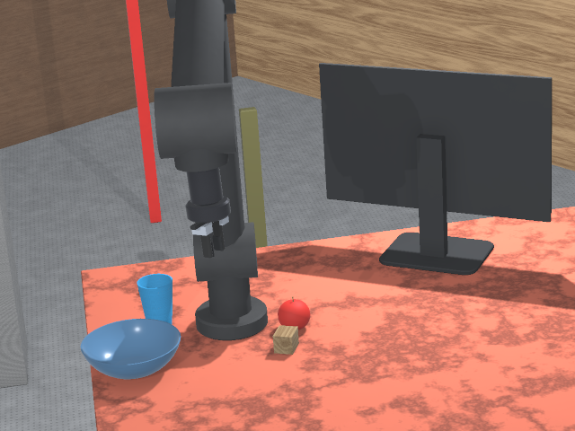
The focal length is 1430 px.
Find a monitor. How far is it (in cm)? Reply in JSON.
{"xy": [437, 153], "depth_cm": 298.7}
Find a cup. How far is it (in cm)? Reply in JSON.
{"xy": [156, 296], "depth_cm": 281.9}
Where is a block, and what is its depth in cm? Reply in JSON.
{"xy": [286, 339], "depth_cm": 272.3}
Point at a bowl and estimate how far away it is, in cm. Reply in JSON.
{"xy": [131, 347], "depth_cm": 277.4}
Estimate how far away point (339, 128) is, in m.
3.093
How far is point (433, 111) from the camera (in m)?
2.984
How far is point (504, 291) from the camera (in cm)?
292.6
